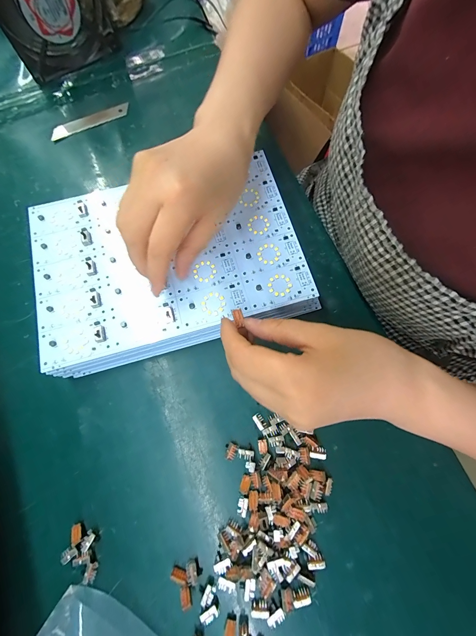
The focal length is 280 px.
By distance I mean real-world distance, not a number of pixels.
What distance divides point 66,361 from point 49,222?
0.140 metres

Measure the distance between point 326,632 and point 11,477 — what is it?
0.271 m

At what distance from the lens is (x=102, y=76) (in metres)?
0.367

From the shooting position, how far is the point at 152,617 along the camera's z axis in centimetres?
21.0

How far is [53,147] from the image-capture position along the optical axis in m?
0.338

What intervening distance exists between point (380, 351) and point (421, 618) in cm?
19.7

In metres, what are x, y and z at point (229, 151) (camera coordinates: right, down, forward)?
(-0.006, -0.119, 0.202)

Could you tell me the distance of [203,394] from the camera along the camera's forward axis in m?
0.252

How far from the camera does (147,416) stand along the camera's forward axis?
0.249 m

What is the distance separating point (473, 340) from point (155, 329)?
22.9cm

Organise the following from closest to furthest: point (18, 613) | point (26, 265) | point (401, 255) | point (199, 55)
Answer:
point (401, 255), point (18, 613), point (26, 265), point (199, 55)

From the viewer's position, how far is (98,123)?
34.6 cm

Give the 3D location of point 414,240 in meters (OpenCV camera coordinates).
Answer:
(0.102, -0.044, 0.162)

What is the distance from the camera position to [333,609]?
0.203 meters

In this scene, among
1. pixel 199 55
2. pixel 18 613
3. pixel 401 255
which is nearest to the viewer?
pixel 401 255

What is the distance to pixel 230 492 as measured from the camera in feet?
0.754

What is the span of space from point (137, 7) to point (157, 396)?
52.6 cm

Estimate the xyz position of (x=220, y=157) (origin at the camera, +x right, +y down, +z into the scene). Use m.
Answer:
(-0.012, -0.112, 0.196)

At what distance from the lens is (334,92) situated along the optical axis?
3.607 feet

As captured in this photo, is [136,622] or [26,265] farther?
[26,265]

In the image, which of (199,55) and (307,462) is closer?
(307,462)

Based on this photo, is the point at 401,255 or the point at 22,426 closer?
the point at 401,255
